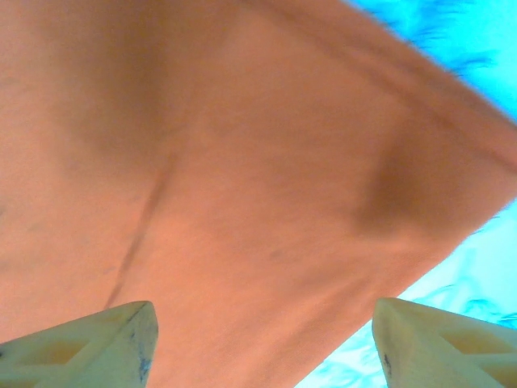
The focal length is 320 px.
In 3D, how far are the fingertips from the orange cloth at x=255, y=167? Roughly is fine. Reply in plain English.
The fingertips are 5 centimetres from the orange cloth.

